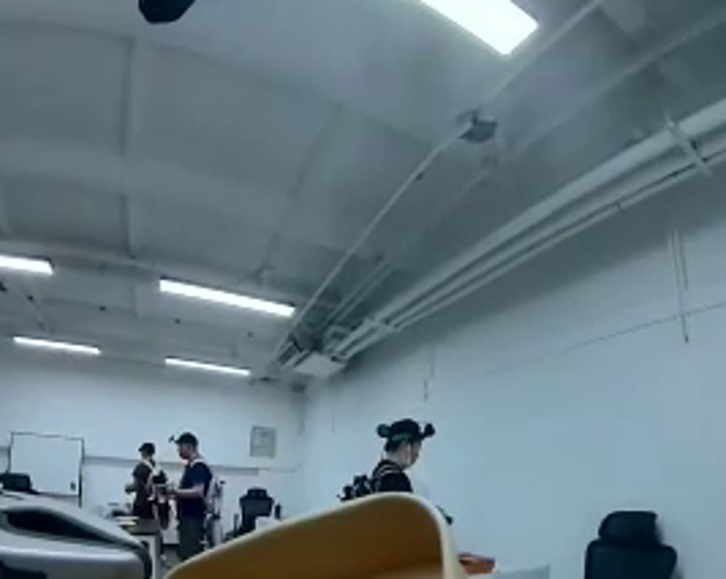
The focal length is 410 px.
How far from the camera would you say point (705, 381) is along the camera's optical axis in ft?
5.04

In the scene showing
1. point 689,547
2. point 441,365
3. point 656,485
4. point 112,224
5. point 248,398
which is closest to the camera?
point 689,547

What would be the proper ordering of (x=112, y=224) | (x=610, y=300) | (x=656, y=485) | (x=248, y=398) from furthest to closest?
(x=248, y=398) > (x=112, y=224) > (x=610, y=300) > (x=656, y=485)

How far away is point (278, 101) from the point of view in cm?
319.7

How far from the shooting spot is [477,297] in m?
3.64

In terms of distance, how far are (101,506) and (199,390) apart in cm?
252.4

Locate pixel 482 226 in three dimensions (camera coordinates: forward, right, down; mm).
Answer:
(3617, 1015, -577)

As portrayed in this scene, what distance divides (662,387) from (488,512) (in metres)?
1.60

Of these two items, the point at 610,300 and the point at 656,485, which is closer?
the point at 656,485

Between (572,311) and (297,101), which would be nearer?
(572,311)

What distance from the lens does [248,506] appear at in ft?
18.53

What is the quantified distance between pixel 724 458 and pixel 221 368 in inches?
255.95

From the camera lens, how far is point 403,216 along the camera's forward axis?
12.561 feet

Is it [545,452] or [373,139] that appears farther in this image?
[373,139]

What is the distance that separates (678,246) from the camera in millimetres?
1969

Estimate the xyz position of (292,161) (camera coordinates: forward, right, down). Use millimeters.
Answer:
(3671, -598, -1082)

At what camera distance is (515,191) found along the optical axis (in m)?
3.18

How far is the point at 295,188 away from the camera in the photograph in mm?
3937

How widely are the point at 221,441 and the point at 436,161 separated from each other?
5421mm

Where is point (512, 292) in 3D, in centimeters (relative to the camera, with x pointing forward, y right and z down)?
(321.8, 118.0, -2.0)

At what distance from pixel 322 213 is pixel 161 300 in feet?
10.08

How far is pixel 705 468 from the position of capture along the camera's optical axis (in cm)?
136.1

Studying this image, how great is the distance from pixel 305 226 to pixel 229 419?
3.88m
